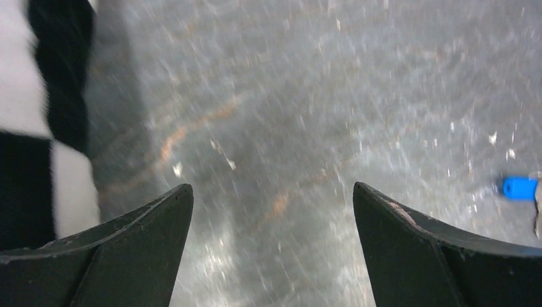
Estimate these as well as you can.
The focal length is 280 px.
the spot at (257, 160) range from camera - 25.4 centimeters
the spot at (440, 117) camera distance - 27.9 centimeters
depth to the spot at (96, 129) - 24.3 centimeters
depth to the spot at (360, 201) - 13.5 centimeters
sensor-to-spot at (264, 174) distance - 25.3 centimeters
